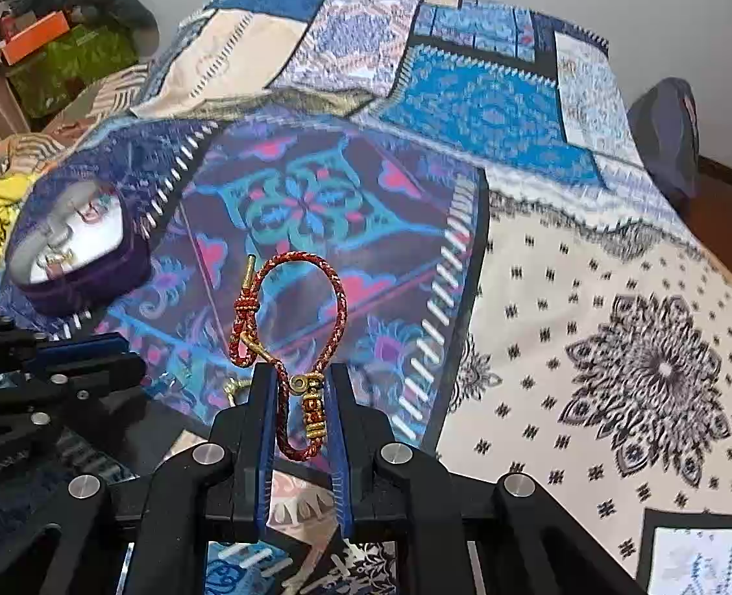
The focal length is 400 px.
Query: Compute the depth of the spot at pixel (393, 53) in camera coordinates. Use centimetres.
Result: About 49.0 cm
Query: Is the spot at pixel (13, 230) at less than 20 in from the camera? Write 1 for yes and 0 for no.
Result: 1
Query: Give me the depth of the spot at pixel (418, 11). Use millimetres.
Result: About 519 mm
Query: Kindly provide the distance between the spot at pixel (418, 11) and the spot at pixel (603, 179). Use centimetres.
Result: About 39.6 cm
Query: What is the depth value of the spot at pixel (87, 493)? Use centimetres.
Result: About 5.5 cm
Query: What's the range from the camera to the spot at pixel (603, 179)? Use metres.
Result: About 0.362 m
